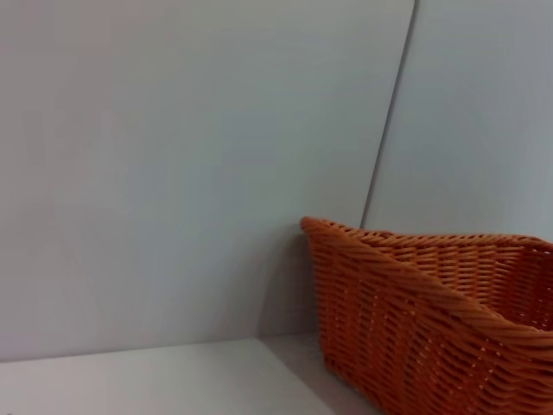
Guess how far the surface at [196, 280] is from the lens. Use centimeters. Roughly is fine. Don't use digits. thirty-six centimetres
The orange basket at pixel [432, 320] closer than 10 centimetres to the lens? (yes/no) no
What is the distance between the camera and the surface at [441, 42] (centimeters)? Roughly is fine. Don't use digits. thirty-nine centimetres
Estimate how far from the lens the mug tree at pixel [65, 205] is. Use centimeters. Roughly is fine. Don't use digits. mug tree not visible
